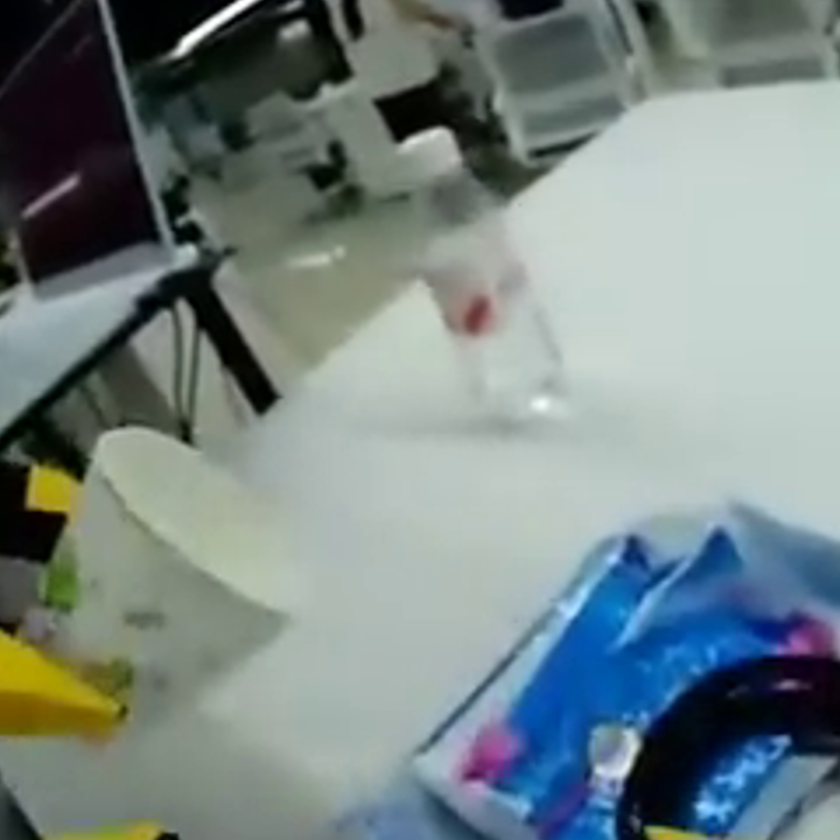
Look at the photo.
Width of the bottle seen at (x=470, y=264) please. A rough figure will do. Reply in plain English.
Close to 5 cm.
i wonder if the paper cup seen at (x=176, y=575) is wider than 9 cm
no
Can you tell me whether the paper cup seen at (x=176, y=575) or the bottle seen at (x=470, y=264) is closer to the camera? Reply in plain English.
the paper cup
